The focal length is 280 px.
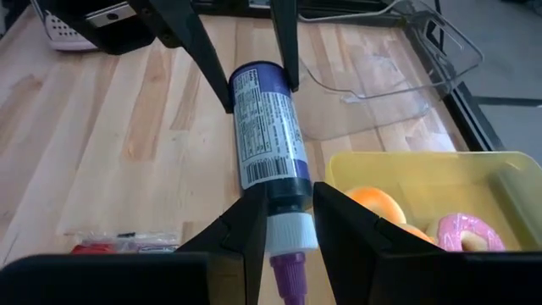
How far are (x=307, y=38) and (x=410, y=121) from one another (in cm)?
24.4

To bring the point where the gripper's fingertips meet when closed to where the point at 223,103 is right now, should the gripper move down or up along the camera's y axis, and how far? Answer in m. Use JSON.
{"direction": "up", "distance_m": 0.043}

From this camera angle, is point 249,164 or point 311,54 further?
point 311,54

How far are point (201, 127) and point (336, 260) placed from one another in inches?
12.95

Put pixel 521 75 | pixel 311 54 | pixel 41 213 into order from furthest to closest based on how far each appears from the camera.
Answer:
pixel 521 75, pixel 311 54, pixel 41 213

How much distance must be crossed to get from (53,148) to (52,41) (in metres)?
0.194

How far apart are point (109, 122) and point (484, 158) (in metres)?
0.482

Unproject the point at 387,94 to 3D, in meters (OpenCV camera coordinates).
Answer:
(0.196, -0.094, 0.460)

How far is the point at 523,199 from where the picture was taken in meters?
0.328

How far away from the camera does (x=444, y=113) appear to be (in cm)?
44.8

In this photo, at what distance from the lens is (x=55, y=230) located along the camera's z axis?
287 millimetres

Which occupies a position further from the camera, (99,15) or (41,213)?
(41,213)

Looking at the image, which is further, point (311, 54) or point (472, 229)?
point (311, 54)

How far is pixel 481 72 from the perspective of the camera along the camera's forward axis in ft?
6.304

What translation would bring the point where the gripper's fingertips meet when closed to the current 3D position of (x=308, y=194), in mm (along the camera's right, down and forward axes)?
(5, -1, 3)

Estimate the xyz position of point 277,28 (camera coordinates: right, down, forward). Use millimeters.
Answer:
(3, -63, 142)

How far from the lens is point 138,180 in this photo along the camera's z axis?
32.8cm

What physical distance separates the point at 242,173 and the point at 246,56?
399 millimetres

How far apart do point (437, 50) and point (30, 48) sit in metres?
0.681

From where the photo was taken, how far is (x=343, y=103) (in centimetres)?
43.6

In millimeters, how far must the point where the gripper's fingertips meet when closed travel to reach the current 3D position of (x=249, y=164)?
25

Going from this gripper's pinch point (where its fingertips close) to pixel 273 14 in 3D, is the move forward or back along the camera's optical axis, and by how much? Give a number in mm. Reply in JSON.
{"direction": "forward", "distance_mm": 34}

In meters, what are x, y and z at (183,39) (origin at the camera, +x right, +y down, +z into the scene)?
(-0.045, -0.057, 0.141)

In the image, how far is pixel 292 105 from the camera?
138 millimetres

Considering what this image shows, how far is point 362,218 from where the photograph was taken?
7.4 centimetres

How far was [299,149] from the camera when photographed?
0.121 m

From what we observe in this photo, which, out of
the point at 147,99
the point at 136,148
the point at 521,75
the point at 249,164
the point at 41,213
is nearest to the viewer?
the point at 249,164
